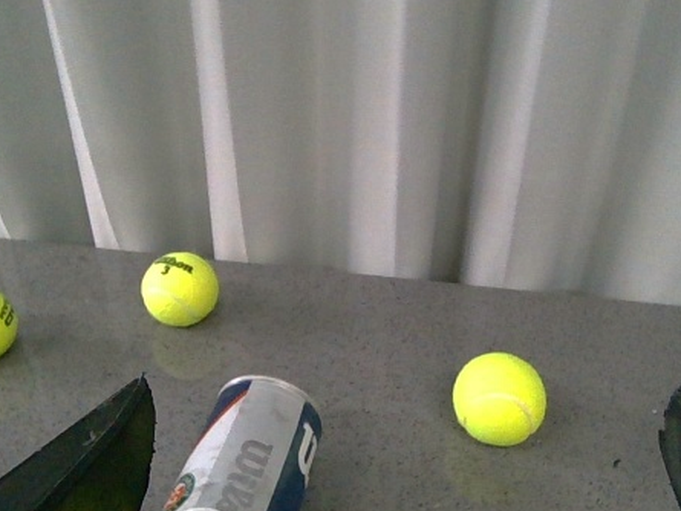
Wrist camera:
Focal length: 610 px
Which is nearest the camera out of the spot at pixel (580, 323) and the spot at pixel (588, 481)?
Going with the spot at pixel (588, 481).

Depth to the spot at pixel (136, 496), please.
I'd estimate 9.3 centimetres.

i need the depth for the spot at pixel (253, 101)
That's 59.0 centimetres.

What is the distance between the spot at pixel (588, 481) and the spot at pixel (182, 68), measured point to point?
They're about 51.6 centimetres apart.

Need the closer of the spot at pixel (182, 68) and the spot at pixel (384, 13) to the camera.
the spot at pixel (384, 13)

How far is the spot at pixel (525, 340) from where the picture was taken?
Looks like 58.2 centimetres.

Could you tell me how far apart the spot at pixel (136, 496) and the spot at pixel (384, 13) really are?
Somewhere around 50.5 centimetres.

